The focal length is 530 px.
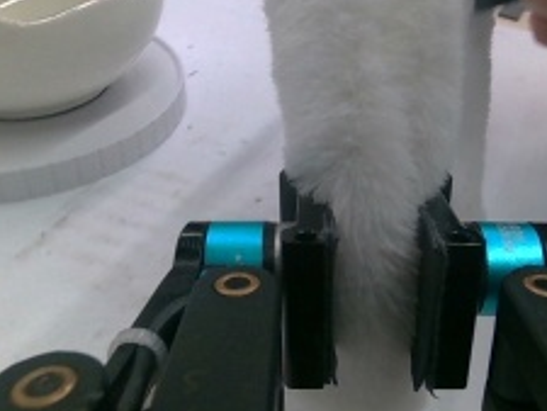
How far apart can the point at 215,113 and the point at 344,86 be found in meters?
0.203

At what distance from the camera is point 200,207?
229mm

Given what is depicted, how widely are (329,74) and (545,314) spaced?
0.053 meters

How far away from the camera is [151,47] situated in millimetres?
316

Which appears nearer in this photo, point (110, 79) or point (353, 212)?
point (353, 212)

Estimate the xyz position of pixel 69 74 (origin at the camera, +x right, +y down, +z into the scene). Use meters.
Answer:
(-0.082, -0.053, 0.220)

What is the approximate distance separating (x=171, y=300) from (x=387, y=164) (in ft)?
0.141

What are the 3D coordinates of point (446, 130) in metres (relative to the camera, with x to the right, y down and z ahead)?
(0.033, -0.014, 0.097)

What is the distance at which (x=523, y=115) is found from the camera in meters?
0.315

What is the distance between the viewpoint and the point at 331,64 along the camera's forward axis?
92 mm

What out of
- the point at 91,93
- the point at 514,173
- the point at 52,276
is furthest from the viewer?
the point at 514,173

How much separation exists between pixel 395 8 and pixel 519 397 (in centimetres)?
6.6

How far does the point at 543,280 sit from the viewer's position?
73 millimetres

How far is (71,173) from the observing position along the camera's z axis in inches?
9.05

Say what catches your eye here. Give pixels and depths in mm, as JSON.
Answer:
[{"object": "fur", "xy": [370, 137], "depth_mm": 92}]

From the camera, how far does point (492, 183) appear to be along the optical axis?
25.9cm

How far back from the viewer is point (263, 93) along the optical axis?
0.309 meters

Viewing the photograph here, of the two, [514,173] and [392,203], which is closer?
[392,203]
